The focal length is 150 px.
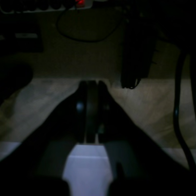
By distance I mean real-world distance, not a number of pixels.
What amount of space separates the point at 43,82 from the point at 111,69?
329 mm

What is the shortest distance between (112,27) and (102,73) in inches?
7.56

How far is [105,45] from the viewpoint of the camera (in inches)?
23.41

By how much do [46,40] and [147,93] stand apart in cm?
50.8

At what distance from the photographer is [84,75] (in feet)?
2.211

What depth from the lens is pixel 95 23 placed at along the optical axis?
1.810 ft

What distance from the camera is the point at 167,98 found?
2.410ft

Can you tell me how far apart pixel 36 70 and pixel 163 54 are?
1.812 ft

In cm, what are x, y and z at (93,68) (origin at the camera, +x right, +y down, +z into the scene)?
(-2.1, -13.1, 65.3)

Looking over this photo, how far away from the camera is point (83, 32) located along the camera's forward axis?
56.9 cm

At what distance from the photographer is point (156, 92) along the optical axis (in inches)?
28.25

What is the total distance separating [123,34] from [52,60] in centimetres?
31.2

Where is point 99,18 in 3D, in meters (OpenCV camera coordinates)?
(0.003, -0.290, 0.543)

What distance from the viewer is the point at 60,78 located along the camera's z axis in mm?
689

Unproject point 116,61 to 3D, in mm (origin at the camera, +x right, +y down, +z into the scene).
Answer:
(77, -155, 633)

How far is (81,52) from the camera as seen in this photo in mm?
614

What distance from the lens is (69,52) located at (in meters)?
0.614

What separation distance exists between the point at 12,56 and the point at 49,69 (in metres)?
0.168
